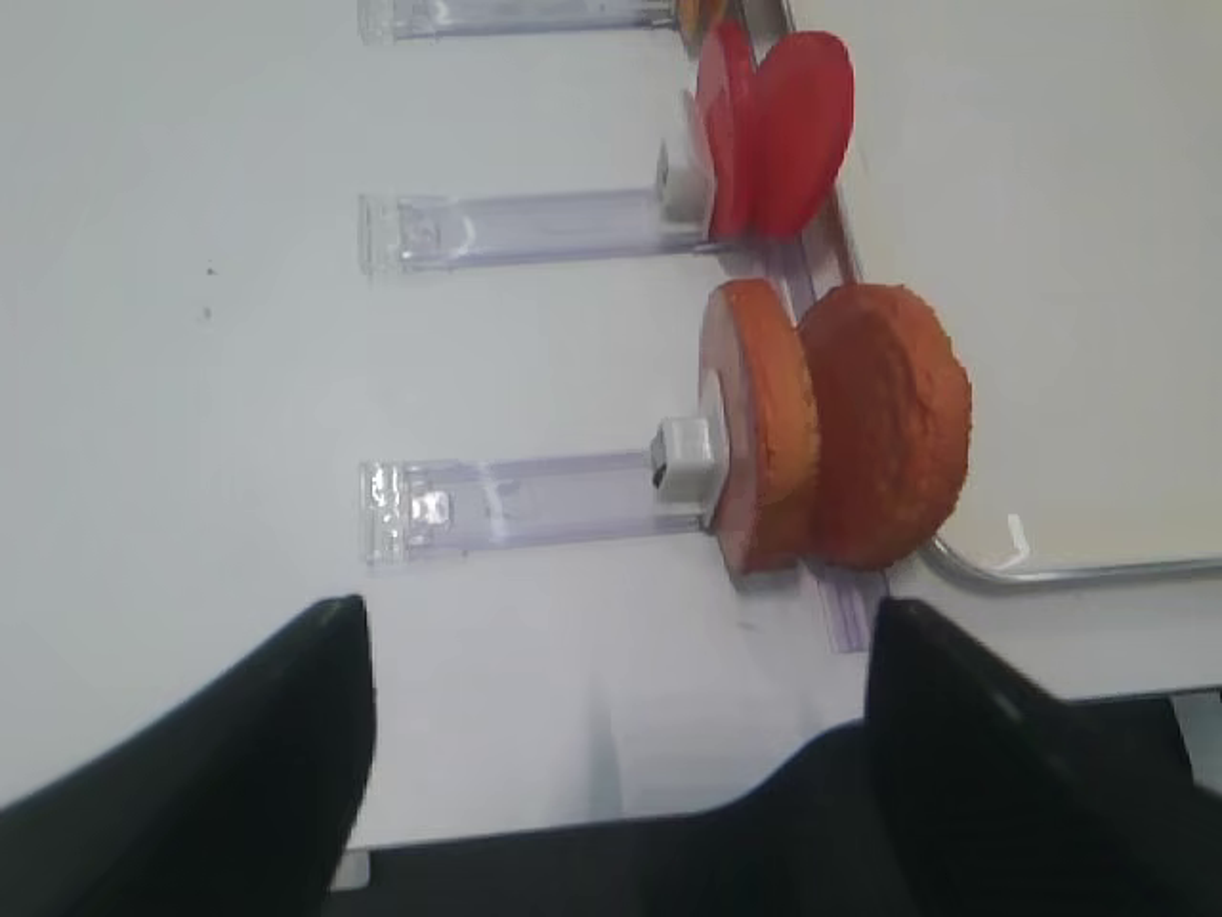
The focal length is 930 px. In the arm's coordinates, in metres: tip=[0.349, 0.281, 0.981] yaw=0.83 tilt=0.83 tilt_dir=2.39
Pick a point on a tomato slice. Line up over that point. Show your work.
Tomato slice: at (804, 81)
Where the gripper would land: (606, 784)
Error right in the picture: about 0.074 m
Error up in the picture: about 0.239 m
Picture right, in the arm's axes = (cos(yaw), sin(yaw)) = (cos(0.83), sin(0.83)) = (0.675, 0.738)
Picture up, in the arm's axes = (-sin(yaw), cos(yaw)) = (-0.738, 0.675)
Move = error right * picture right + error up * picture up = 0.074 * (0.675, 0.738) + 0.239 * (-0.738, 0.675) = (-0.126, 0.216) m
Target = tip + move = (0.349, 0.281) + (-0.126, 0.216) = (0.223, 0.497) m
Distance to move = sqrt((-0.126)^2 + 0.216^2) = 0.250 m
Lined up before the move (within 0.02 m)? 0.250 >= 0.02, so no
